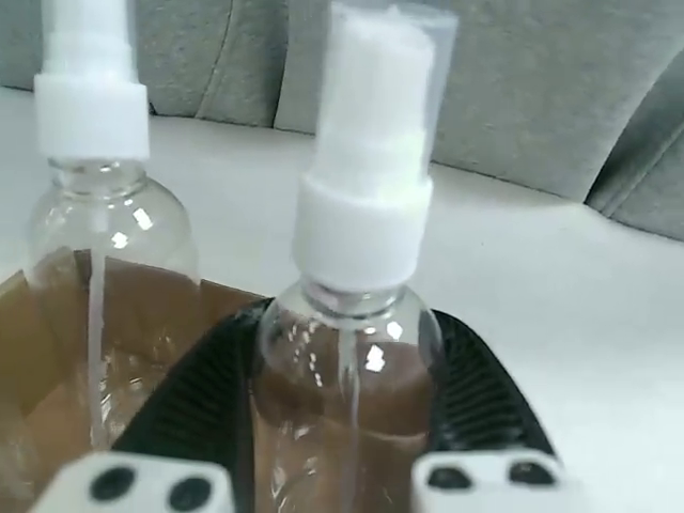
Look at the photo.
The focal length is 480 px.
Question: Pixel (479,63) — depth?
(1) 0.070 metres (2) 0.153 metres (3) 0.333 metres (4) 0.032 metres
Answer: 3

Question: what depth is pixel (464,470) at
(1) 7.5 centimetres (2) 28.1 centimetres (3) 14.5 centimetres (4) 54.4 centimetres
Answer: 1

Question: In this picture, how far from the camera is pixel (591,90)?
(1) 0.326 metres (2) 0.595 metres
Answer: 1

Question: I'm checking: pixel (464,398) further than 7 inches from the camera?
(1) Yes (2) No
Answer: 2

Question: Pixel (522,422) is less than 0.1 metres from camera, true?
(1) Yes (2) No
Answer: 1

